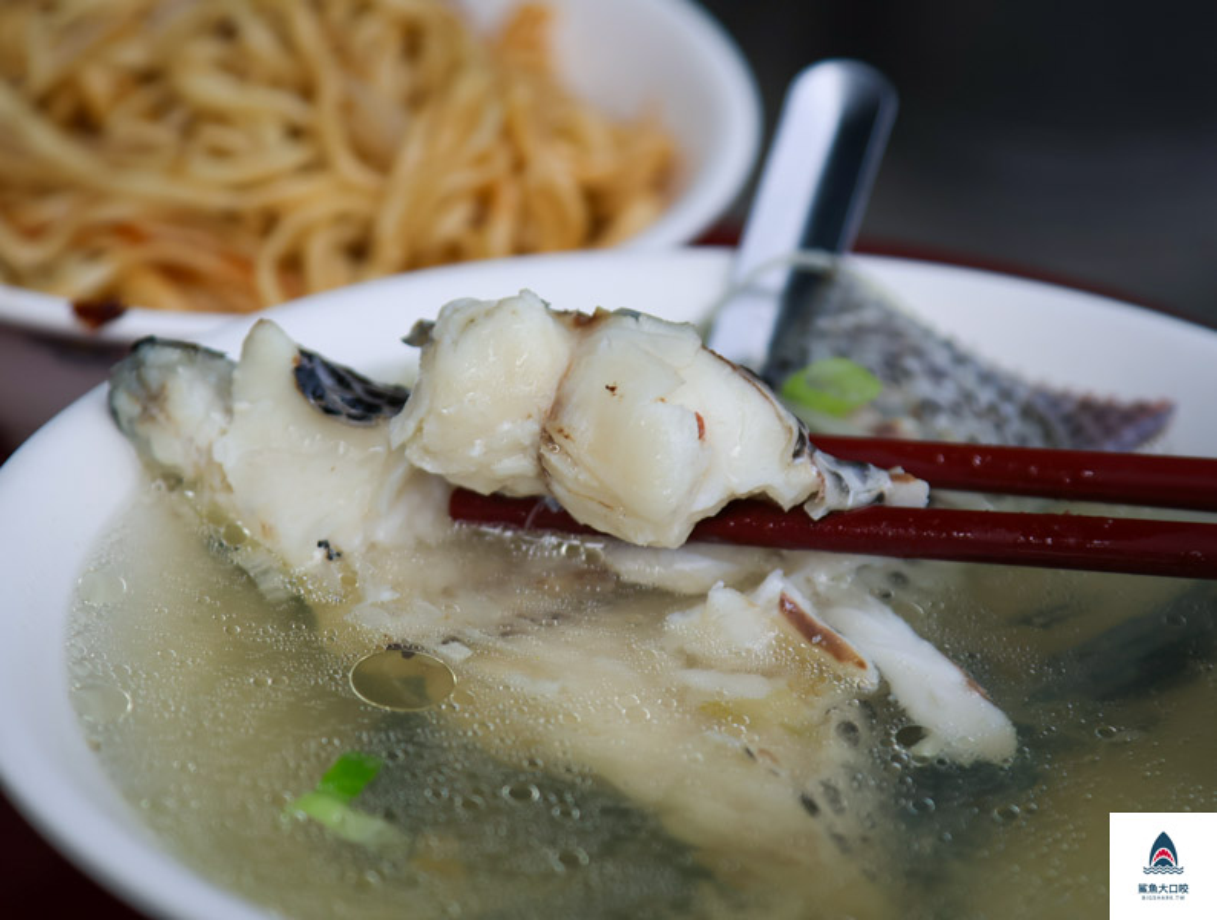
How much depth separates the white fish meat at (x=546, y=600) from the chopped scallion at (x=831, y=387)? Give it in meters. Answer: 0.035 m
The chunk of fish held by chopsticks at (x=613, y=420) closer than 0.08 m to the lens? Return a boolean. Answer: false
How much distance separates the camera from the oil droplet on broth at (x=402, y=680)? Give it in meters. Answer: 0.214 m
